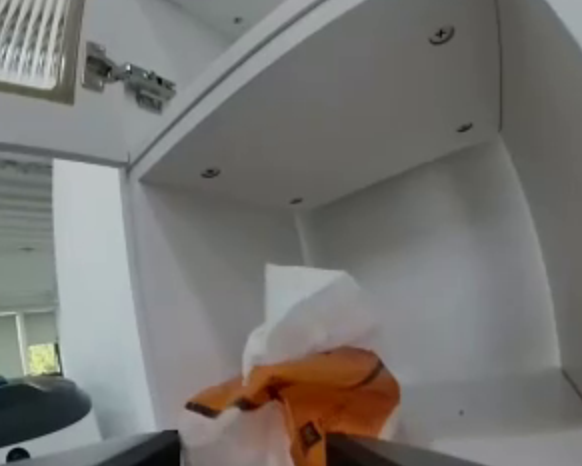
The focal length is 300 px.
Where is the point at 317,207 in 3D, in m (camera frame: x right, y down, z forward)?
(0.033, -0.033, 0.383)

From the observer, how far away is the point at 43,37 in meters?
0.20

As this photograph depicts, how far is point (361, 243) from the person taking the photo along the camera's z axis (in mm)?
367

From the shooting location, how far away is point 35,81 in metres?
0.18

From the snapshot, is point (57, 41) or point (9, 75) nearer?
point (9, 75)

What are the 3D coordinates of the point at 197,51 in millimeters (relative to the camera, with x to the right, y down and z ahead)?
(-116, -245, 368)

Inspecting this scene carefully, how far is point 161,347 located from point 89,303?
3.207ft

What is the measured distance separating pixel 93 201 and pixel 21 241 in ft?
8.13

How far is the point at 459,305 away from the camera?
0.30m

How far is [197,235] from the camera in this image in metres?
0.25

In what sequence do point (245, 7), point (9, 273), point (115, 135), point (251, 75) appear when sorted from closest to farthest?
point (251, 75) < point (115, 135) < point (245, 7) < point (9, 273)

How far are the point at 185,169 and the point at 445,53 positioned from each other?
0.622ft

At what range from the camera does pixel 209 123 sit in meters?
0.18

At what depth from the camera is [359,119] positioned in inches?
8.55

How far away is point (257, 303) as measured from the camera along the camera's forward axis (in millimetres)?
284

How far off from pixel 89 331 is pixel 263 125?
1.10 meters

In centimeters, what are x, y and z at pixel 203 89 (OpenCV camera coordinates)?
(-5.1, -9.0, 17.7)

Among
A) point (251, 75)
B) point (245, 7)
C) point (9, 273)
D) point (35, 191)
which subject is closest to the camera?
point (251, 75)

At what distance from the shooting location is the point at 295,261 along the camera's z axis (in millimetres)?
366

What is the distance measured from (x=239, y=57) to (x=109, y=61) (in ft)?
0.56

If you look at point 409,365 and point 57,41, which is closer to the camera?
point 57,41

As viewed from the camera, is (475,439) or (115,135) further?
(475,439)

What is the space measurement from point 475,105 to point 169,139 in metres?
0.23
